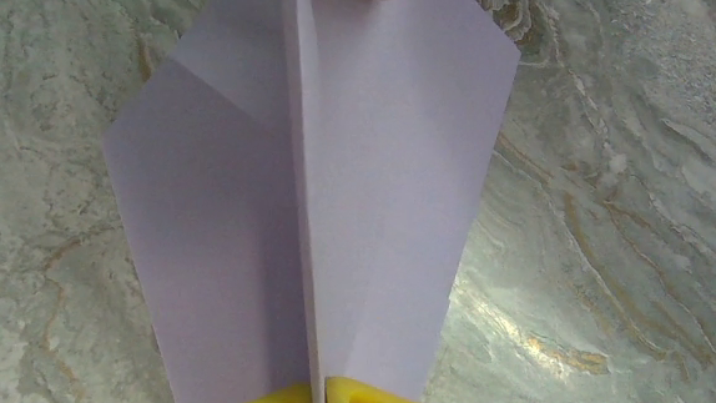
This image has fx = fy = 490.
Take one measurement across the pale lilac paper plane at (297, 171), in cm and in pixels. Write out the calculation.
Real span ~ 10.6 cm
Edge pixels: (113, 180), (488, 162)
Span in the image = sqrt((488 - 113)**2 + (180 - 162)**2) = 375 px
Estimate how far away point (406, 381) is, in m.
0.112
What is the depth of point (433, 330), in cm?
12.3
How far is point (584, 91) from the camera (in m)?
0.171
